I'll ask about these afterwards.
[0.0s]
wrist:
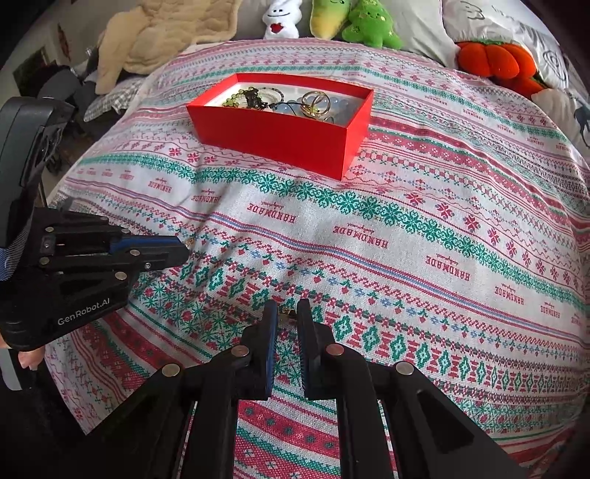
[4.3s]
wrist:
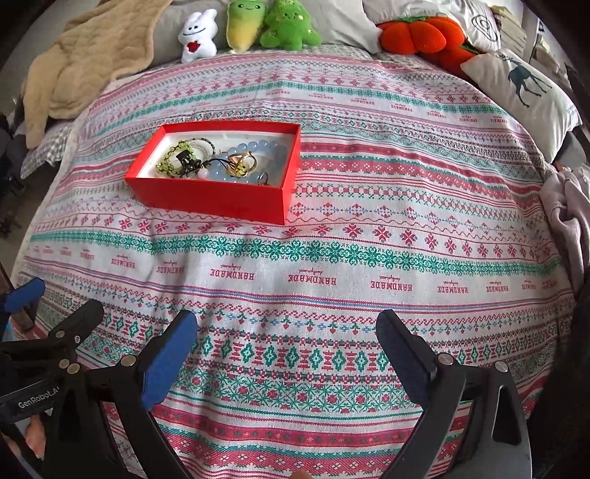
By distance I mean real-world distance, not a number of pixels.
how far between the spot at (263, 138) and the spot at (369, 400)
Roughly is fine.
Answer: ~265mm
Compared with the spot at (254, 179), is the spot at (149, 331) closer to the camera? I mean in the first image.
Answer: Yes
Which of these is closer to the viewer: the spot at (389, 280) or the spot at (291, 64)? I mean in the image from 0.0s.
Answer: The spot at (389, 280)
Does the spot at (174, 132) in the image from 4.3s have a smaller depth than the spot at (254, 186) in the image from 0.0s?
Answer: No
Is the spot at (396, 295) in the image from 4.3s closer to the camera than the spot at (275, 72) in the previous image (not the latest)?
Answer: Yes
